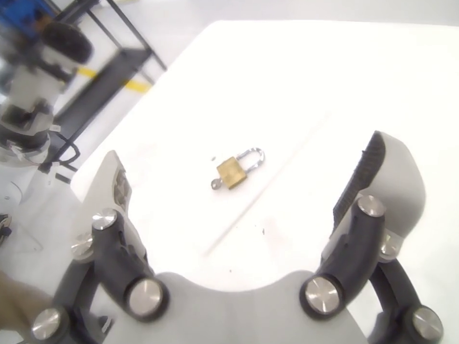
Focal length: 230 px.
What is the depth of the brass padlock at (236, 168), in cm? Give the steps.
Physical size: about 9.8 cm
Edge pixels: (211, 185), (263, 152)
Size in the image = sqrt((263 - 211)^2 + (185 - 152)^2) = 62 px
Depth = focal length * physical size / size in the image = 230 * 9.8 / 62 = 36.4 cm
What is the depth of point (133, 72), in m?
1.143
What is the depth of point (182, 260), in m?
0.321
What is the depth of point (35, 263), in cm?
131.3
